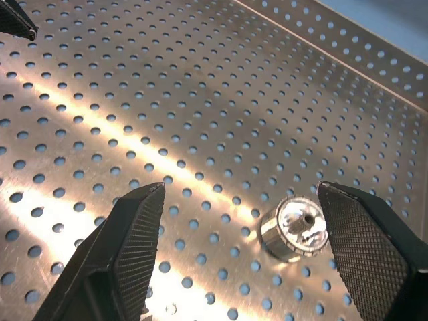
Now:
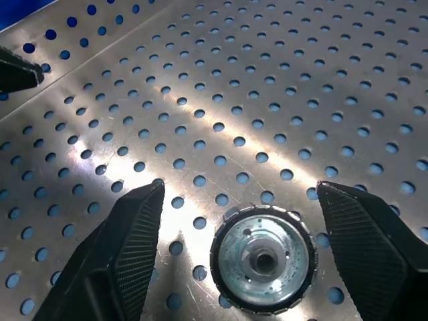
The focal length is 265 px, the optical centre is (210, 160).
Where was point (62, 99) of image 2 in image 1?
out of view
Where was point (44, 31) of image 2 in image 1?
out of view
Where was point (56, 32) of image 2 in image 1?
out of view
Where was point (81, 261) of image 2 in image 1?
on the gripper
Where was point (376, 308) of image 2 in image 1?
on the gripper
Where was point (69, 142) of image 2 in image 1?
out of view
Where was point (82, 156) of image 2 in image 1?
out of view
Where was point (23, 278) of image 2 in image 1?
out of view
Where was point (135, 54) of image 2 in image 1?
out of view
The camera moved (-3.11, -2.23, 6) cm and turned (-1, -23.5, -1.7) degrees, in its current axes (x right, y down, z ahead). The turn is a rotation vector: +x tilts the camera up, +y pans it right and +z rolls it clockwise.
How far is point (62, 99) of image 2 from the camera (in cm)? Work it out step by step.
Match in image 1: out of view, so can't triangulate
Depth ≈ 18.7 cm
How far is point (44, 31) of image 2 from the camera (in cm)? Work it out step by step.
Match in image 1: out of view, so can't triangulate
Depth ≈ 17.4 cm
